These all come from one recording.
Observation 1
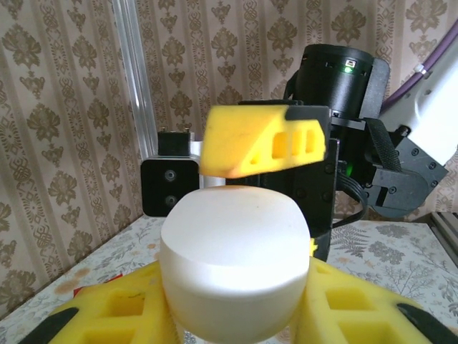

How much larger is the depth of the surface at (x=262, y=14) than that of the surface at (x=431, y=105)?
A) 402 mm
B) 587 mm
A
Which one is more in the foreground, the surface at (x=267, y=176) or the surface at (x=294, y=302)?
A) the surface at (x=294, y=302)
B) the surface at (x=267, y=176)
A
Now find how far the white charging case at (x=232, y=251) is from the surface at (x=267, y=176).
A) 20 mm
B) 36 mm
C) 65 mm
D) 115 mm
D
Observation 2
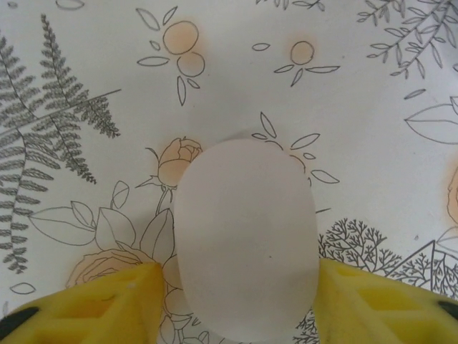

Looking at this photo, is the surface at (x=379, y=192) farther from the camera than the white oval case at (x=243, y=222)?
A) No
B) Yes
B
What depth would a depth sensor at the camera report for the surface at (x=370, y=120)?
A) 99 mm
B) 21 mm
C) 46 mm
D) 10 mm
A
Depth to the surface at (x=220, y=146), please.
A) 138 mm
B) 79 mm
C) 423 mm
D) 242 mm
B
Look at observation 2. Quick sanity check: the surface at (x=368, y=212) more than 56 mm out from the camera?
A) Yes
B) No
A
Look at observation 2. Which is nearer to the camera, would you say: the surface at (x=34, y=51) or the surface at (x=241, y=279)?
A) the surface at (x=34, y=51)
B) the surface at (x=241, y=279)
B
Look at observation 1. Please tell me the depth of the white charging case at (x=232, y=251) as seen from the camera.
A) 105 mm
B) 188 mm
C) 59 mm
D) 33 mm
C
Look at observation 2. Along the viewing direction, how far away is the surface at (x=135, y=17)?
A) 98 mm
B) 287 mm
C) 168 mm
A
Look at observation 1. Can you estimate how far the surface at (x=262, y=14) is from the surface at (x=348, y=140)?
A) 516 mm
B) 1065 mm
A
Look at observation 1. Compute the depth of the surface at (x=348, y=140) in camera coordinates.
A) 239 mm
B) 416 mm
A
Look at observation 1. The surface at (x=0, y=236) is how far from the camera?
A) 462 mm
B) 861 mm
A
